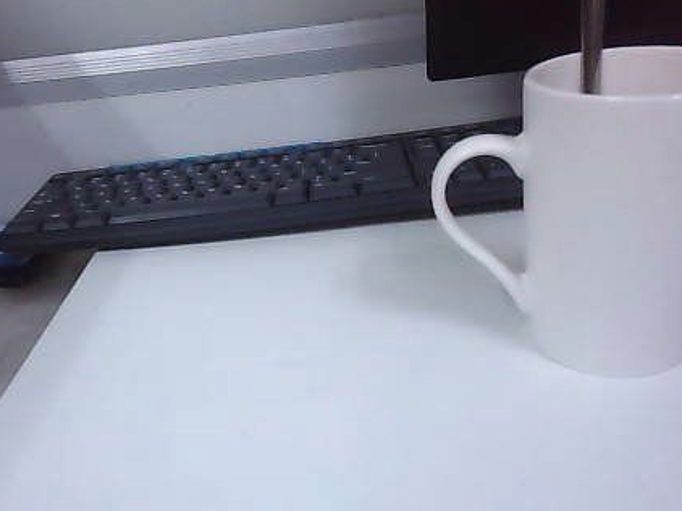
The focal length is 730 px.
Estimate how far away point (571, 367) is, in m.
0.330
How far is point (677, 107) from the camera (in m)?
0.255
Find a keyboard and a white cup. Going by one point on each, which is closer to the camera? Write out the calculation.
Keyboard: pixel (303, 188), depth ≈ 50.3 cm
White cup: pixel (629, 168), depth ≈ 27.1 cm
Comparison: 27.1 < 50.3
Closer: white cup
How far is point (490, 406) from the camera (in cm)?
31.5
